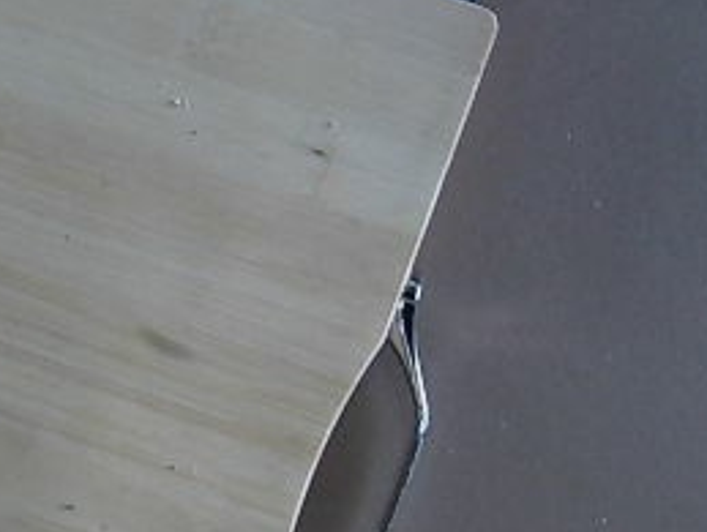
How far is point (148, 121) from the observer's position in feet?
0.992

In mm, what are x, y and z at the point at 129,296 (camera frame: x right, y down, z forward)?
(-54, 7, 302)

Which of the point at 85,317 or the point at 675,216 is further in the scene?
the point at 675,216

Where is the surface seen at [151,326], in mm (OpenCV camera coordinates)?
(-49, 14, 303)

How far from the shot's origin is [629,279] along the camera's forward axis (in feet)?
1.070

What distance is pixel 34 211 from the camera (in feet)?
0.984

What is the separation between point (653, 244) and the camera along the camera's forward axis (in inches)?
12.84

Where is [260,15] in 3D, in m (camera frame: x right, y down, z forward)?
(-0.022, -0.060, 0.305)

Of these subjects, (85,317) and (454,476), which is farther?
(454,476)

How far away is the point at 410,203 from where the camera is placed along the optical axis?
12.16 inches

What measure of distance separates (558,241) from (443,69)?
2.05 inches

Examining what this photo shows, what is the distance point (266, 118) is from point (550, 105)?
7.1 cm

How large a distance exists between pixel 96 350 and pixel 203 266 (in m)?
0.033

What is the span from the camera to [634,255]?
1.069 ft

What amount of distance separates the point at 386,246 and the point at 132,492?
0.086 meters

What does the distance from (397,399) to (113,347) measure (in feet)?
0.237

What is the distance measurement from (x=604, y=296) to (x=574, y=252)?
0.044ft

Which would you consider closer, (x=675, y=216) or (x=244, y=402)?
(x=244, y=402)

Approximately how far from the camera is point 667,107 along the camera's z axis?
1.068 feet

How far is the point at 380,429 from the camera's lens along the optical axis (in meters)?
0.319

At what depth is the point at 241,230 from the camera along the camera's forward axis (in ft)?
1.000
